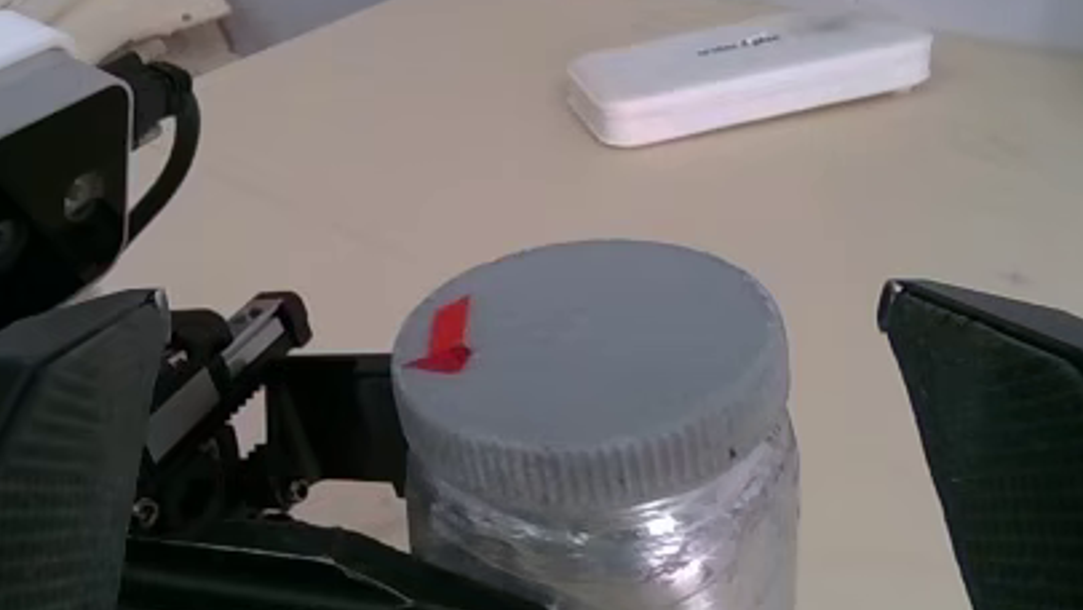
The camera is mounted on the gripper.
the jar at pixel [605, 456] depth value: 0.12m
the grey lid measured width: 0.05m
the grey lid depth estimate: 0.13m
